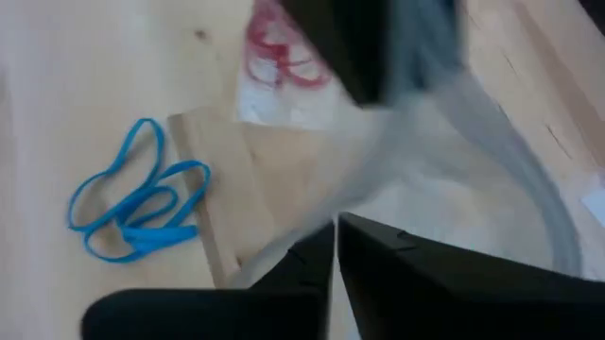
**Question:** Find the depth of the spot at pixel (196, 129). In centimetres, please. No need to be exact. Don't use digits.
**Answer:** twenty centimetres

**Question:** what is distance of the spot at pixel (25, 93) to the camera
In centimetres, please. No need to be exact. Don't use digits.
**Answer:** twenty centimetres

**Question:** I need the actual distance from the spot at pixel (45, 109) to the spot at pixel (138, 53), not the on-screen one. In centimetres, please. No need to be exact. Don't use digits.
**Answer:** seven centimetres

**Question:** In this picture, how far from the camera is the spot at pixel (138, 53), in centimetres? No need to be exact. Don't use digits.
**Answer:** twenty-one centimetres

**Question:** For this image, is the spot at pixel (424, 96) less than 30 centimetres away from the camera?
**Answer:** yes

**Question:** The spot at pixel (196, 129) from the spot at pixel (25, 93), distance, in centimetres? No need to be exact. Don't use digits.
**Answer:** eleven centimetres

